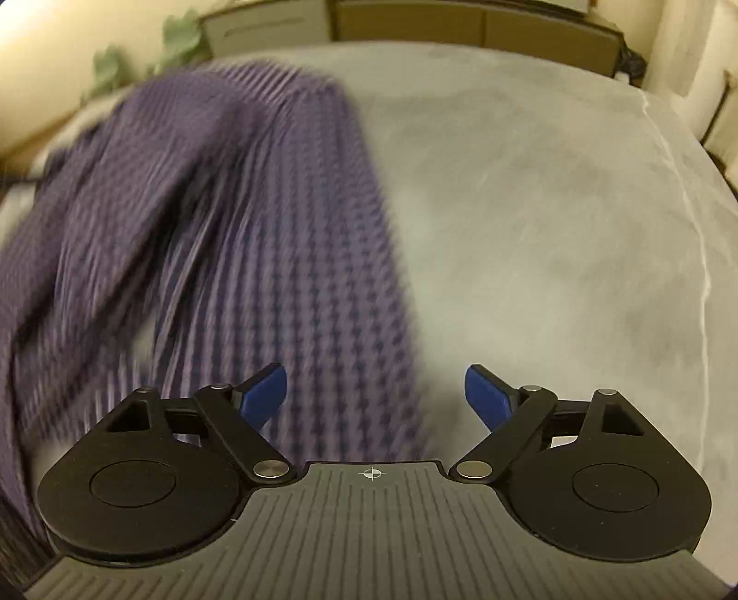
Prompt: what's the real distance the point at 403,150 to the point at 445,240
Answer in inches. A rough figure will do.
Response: Somewhere around 4 in.

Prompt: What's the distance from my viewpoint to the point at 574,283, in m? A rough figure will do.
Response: 0.23 m from the camera.

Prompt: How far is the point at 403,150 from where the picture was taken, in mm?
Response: Close to 307 mm.

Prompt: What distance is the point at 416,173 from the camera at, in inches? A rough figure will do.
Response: Somewhere near 11 in.

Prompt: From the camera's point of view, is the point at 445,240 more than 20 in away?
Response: No.

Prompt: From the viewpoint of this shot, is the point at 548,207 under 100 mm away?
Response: No.

